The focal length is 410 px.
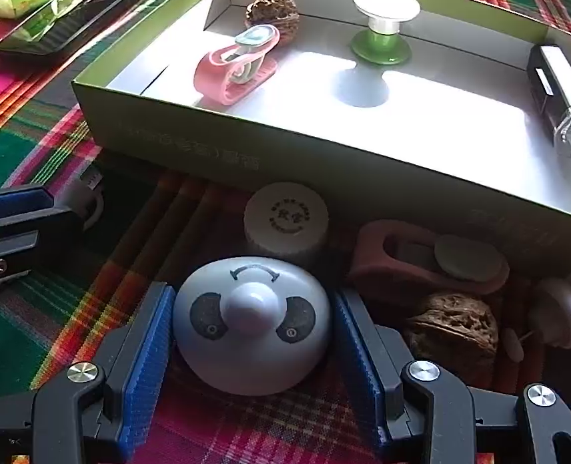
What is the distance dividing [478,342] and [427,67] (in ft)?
0.51

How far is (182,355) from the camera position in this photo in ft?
0.36

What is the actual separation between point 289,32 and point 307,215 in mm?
121

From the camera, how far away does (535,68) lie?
0.18 meters

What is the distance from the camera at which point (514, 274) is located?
133 millimetres

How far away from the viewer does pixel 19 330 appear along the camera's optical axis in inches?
4.78

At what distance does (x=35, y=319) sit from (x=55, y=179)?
6.6cm

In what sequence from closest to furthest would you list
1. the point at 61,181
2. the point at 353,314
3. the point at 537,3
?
the point at 353,314 → the point at 61,181 → the point at 537,3

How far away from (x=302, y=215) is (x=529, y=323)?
3.36 inches

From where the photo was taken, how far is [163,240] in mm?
144

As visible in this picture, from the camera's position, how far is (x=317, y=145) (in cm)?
12.0

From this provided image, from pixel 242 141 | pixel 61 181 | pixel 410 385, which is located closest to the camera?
pixel 410 385

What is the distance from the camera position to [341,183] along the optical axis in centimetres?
12.9

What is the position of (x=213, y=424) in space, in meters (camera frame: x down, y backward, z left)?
(0.057, -0.110, 0.020)

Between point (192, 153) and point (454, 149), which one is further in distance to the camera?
point (454, 149)

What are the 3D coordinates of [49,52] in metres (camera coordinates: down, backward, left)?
(-0.107, -0.202, 0.143)

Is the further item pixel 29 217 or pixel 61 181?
pixel 61 181

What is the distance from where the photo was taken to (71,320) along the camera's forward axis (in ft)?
0.41

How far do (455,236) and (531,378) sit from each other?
5.9 centimetres

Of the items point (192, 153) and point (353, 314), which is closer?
point (353, 314)

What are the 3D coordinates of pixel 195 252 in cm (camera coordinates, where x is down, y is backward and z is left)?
(0.7, -14.2, 3.2)

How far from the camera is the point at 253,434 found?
0.11 m

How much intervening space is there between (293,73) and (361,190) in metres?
0.10
